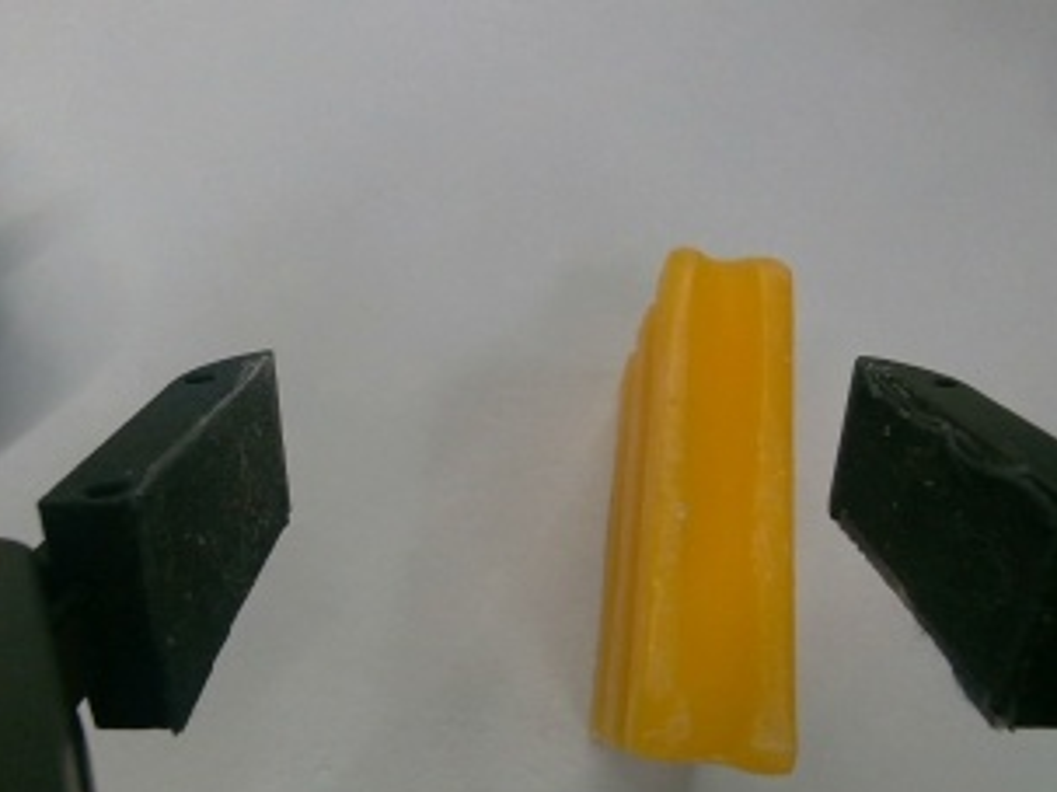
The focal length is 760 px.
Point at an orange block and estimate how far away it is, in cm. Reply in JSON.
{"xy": [695, 678], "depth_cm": 14.1}
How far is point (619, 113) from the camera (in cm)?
27.1
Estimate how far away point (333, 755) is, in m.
0.195
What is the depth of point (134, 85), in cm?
27.5
